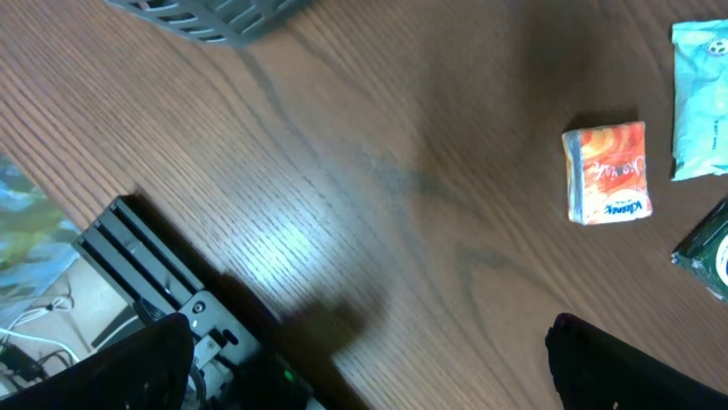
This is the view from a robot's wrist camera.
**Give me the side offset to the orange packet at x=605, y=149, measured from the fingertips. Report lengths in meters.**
right by 0.177 m

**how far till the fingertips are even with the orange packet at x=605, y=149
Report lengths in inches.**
7.5 in

